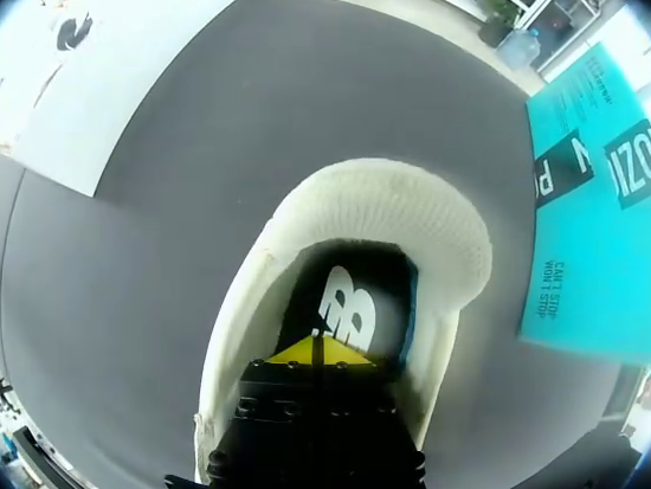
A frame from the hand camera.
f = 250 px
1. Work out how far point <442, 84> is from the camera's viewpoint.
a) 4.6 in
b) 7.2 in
b)
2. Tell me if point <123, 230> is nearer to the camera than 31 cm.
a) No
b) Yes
b)
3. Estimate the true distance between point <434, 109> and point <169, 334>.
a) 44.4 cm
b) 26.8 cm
b)
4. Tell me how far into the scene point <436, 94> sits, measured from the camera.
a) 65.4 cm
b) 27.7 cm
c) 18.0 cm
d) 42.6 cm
c)
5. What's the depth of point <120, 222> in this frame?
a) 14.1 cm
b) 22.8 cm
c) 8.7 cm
a)
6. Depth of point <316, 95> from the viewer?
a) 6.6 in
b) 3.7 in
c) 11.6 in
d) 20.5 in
a)
